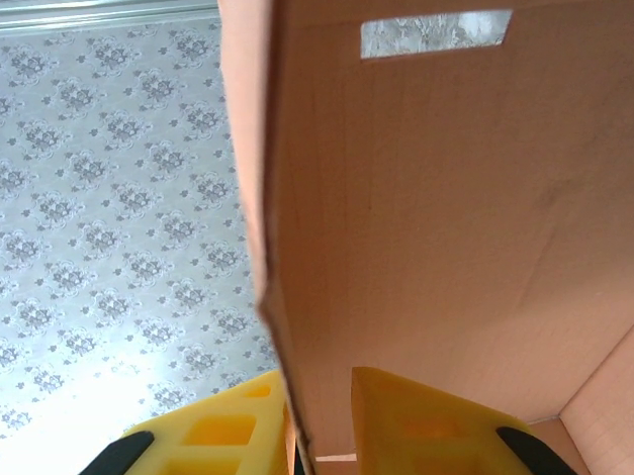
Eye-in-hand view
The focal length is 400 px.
Query: Can you tell how far the surface at (127, 31) is from the camera? Answer in a sentence.
Result: Measured from the camera, the surface at (127, 31) is 628 millimeters away.
Query: I need to know: is the surface at (358, 381) nearer the camera than the surface at (98, 337) is? Return a boolean.
Result: true
Query: Estimate depth: the surface at (198, 76). Answer in a sentence.
Result: The surface at (198, 76) sits 642 millimeters from the camera.
Query: Camera distance of the surface at (40, 358)? Answer in a sentence.
Result: The surface at (40, 358) appears at a camera distance of 666 millimeters.
